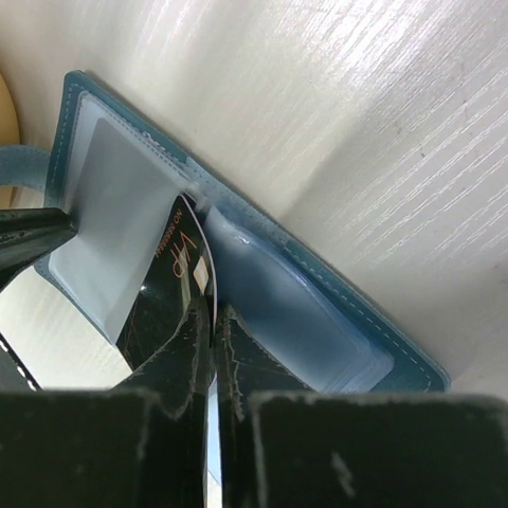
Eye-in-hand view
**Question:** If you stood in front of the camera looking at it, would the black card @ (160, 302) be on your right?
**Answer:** yes

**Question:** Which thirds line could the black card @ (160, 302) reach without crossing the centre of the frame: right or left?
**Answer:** left

